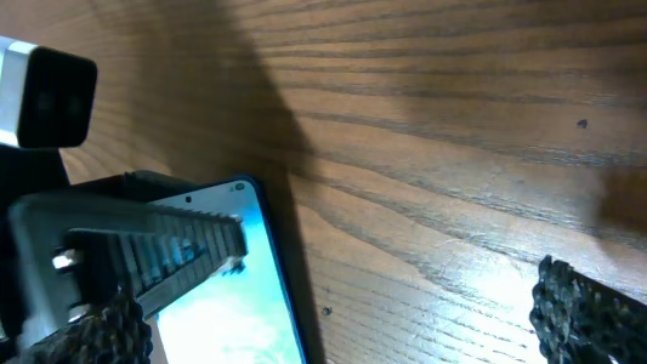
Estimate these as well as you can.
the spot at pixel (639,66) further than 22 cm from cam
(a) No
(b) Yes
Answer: (a)
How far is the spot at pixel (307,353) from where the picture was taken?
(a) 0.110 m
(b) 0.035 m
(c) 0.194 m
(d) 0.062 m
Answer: (c)
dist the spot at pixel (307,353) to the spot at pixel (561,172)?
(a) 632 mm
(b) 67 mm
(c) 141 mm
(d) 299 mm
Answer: (c)
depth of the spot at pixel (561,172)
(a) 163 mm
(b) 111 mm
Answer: (b)
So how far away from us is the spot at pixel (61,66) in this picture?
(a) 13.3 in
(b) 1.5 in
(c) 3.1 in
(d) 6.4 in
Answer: (d)
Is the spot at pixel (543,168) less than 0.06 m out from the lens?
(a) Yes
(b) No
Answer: (b)
